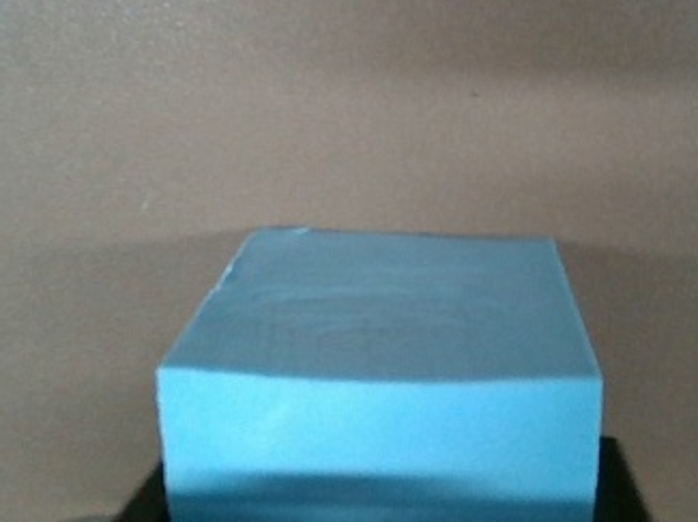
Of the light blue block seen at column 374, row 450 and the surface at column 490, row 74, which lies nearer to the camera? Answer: the light blue block seen at column 374, row 450
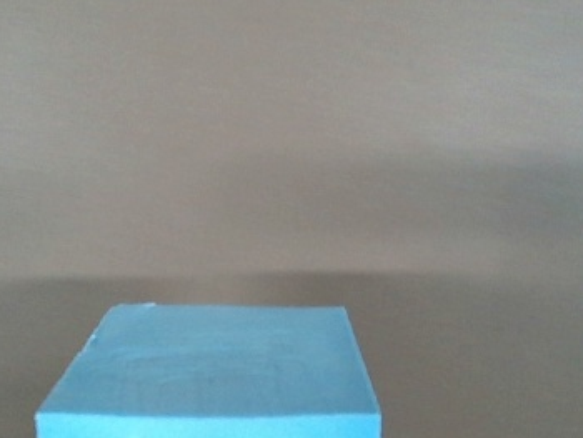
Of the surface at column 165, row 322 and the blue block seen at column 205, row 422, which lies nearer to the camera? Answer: the blue block seen at column 205, row 422
